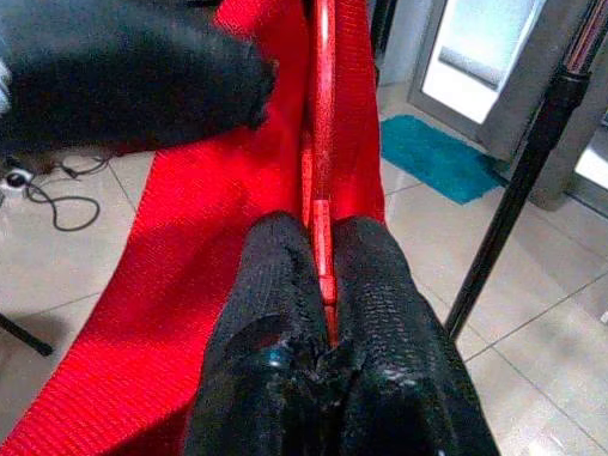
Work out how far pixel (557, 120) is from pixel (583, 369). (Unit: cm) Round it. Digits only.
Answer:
80
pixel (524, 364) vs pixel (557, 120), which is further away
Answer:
pixel (524, 364)
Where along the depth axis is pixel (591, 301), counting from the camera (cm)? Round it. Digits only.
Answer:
120
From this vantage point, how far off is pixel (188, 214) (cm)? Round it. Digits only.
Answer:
10
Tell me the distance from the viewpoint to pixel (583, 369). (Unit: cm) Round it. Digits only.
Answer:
106
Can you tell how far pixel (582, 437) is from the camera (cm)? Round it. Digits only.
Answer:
95
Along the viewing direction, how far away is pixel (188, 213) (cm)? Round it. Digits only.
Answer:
10
